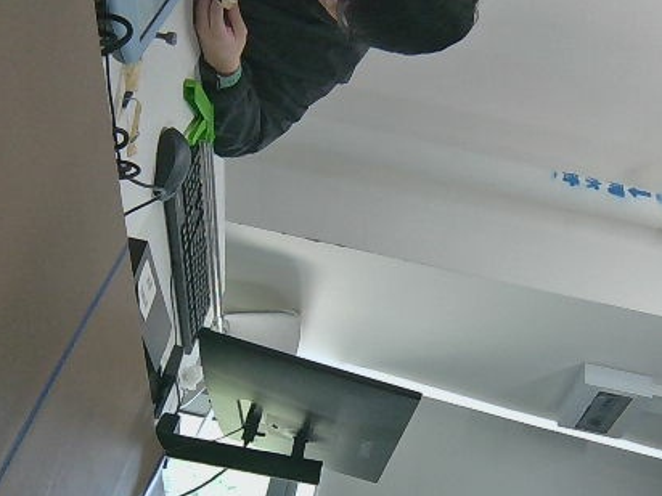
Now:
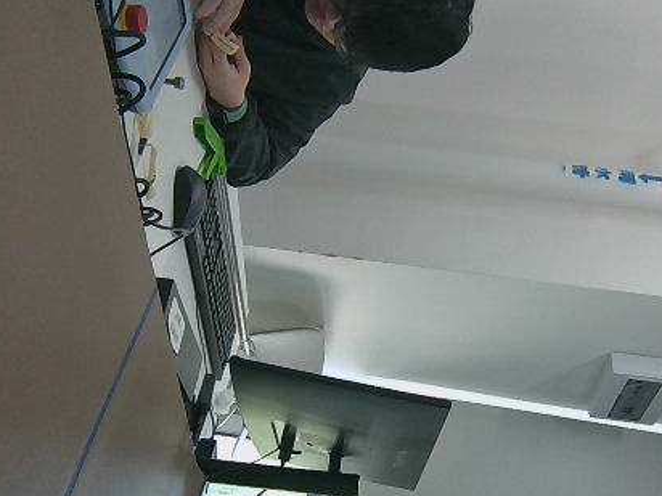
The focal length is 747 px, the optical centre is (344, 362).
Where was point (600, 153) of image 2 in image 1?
[593, 163]
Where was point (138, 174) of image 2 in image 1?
[120, 125]
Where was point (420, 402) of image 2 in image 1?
[390, 391]
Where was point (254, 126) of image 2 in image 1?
[247, 95]
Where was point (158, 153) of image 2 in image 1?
[143, 109]
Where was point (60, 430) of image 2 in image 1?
[9, 382]
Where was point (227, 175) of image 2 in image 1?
[214, 144]
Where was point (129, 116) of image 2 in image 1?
[115, 63]
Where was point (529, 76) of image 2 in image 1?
[528, 78]
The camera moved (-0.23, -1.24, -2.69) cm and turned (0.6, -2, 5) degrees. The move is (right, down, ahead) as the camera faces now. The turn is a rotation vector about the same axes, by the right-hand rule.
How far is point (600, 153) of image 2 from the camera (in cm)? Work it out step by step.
Match in image 1: (593, 163)
Lens distortion: small
With the camera's turn undone = (593, 163) rotated by (-0.6, 2, -5) degrees = (603, 147)
Disparity in y = 147 - 153 = -6 px, too small to triangulate
Estimated depth: about 268.7 cm
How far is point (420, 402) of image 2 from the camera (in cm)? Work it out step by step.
Match in image 1: (390, 391)
Lens distortion: small
With the camera's turn undone = (390, 391) rotated by (-0.6, 2, -5) degrees = (419, 394)
Disparity in y = 394 - 402 = -8 px, too small to triangulate
Estimated depth: about 102.4 cm
